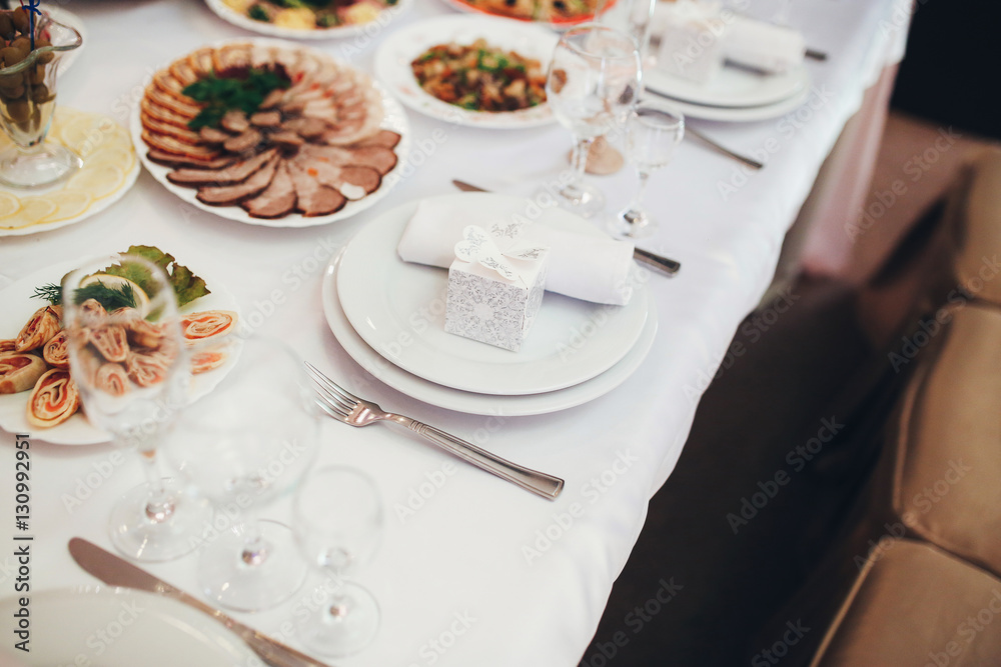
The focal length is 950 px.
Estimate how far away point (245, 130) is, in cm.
90.2
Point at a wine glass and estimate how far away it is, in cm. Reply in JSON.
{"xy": [134, 389], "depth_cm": 55.9}
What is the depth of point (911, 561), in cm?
94.5
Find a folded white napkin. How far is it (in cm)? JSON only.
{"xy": [565, 257], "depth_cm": 75.9}
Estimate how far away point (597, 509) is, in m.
0.675
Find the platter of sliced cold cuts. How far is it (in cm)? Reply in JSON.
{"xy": [271, 133], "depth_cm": 91.3}
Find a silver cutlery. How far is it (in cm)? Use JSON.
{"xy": [435, 436], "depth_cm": 68.3}
